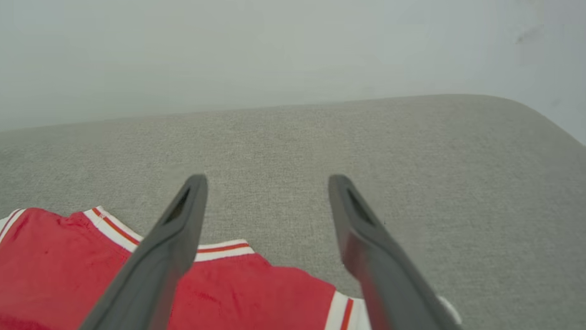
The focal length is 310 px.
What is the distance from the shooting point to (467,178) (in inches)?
11.83

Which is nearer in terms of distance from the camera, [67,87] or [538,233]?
[538,233]

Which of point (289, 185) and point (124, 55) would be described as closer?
point (289, 185)

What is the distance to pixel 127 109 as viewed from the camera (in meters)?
0.59

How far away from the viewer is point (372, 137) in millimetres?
355

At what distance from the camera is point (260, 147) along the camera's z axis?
1.124 ft

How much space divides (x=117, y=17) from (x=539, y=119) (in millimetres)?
645

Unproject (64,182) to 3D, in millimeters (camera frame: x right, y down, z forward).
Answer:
(-247, 19, 304)

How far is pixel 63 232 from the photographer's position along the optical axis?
24.1 centimetres

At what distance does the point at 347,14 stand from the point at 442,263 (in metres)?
0.43

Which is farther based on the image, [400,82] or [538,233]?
[400,82]

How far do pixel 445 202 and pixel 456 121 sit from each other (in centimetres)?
15.5

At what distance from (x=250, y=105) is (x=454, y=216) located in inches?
17.12

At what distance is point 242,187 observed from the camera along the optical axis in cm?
29.0

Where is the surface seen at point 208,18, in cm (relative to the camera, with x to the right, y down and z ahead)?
(-14.4, -25.0, 50.4)

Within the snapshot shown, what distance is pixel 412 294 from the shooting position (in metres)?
0.07

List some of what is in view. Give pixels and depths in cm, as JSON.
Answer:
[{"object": "pale wall", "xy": [239, 18], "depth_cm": 50.8}, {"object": "garment", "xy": [21, 294], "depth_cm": 19.6}]

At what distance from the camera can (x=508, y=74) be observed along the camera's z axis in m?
0.60
